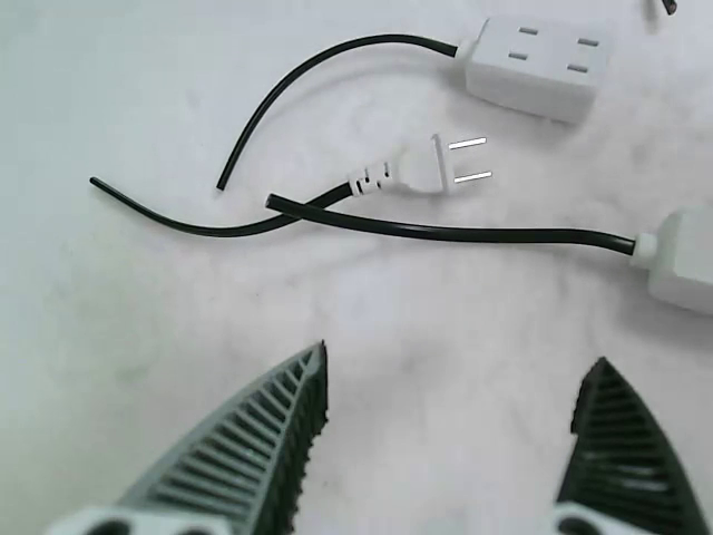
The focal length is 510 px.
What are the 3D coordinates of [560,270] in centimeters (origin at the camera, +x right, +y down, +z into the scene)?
(7.0, 0.3, 16.4)

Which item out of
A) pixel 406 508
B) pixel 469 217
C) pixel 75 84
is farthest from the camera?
pixel 75 84

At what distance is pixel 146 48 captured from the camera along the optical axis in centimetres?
21.7

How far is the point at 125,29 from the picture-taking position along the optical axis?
22.2cm

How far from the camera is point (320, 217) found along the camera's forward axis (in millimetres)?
168

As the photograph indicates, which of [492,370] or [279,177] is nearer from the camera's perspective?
[492,370]

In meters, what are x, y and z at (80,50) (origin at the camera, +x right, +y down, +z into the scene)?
(-0.116, -0.093, 0.223)

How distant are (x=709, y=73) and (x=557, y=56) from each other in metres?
0.06

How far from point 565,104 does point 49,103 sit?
0.21m

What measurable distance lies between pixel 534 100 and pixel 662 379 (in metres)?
0.10

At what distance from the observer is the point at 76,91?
217mm

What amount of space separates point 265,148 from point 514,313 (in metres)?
0.11

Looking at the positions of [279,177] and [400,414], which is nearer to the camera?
[400,414]

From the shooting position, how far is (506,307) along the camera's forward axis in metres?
0.16

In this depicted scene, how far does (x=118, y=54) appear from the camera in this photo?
0.22 metres

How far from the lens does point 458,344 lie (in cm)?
16.3

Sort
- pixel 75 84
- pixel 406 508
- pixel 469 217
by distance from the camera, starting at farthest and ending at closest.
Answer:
pixel 75 84
pixel 469 217
pixel 406 508

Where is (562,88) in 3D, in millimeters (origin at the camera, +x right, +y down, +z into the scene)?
(72, -57, 168)

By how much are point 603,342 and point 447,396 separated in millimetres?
50

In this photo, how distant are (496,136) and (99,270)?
6.06 inches

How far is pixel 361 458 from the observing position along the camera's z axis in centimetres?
15.8

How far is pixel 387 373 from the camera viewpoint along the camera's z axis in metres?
0.16
